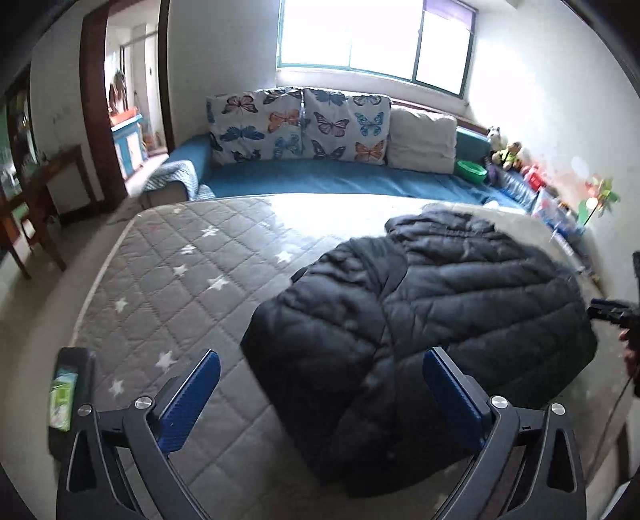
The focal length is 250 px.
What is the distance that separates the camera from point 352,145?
1.65 m

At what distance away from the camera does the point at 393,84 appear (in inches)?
83.45

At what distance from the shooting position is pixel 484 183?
5.955 feet

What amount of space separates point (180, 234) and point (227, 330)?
0.825 ft

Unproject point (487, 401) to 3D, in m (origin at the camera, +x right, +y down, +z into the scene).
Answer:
(0.061, 0.046, 0.065)

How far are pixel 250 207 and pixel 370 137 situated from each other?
1532mm

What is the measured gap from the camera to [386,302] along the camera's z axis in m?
0.21

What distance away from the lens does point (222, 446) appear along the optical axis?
202 mm

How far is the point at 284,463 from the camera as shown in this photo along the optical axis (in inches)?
7.80

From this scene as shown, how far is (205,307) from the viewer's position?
31.8 centimetres

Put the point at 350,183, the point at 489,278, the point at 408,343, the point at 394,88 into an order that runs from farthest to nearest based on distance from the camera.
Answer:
the point at 394,88 > the point at 350,183 > the point at 489,278 > the point at 408,343

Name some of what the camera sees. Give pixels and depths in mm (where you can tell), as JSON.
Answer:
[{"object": "wooden table", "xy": [56, 165]}, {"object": "blue sofa", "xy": [340, 180], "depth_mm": 1452}, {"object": "green bowl", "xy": [472, 170], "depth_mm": 1730}, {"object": "large black puffer jacket", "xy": [420, 304], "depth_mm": 211}, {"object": "grey star-patterned mattress", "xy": [180, 280], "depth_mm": 347}]

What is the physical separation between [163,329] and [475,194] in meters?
2.07

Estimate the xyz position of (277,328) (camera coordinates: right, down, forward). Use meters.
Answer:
(-0.035, 0.044, 0.197)

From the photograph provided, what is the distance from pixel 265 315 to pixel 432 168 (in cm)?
204.8

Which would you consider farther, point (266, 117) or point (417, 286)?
point (266, 117)

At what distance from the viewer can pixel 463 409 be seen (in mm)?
70

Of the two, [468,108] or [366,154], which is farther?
[468,108]
